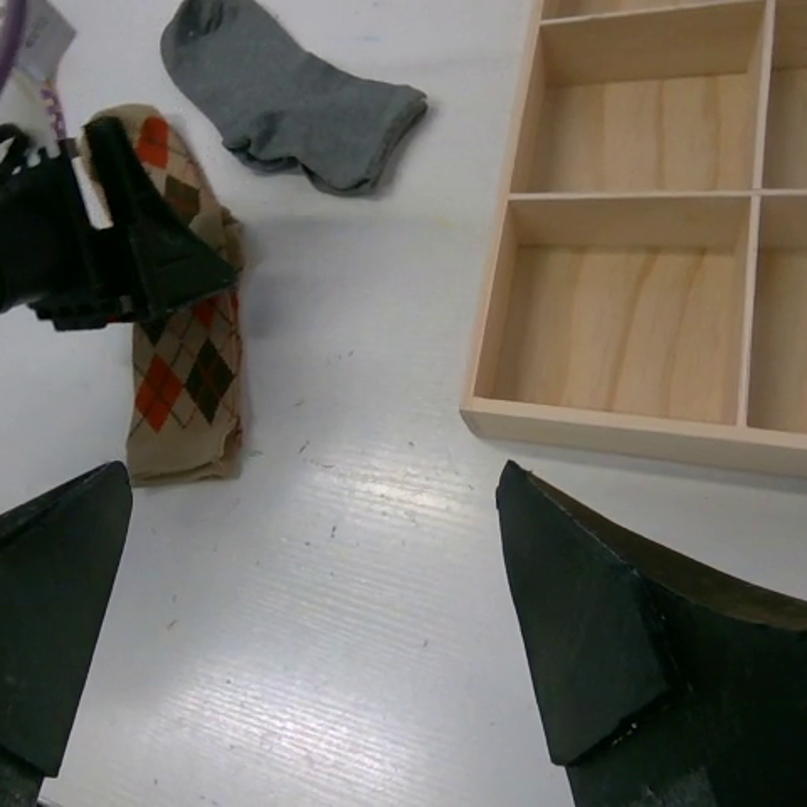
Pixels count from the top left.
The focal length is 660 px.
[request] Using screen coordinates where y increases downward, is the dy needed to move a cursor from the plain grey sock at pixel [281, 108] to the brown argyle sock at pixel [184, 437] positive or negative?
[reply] positive
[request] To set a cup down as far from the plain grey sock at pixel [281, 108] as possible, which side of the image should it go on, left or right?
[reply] right
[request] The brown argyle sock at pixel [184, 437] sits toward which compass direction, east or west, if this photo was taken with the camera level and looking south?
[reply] east
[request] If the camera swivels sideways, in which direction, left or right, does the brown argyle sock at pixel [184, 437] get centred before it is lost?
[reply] left
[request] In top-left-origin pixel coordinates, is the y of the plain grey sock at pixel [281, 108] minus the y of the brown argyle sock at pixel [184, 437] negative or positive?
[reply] negative
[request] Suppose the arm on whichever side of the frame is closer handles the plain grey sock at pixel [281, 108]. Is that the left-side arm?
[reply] yes
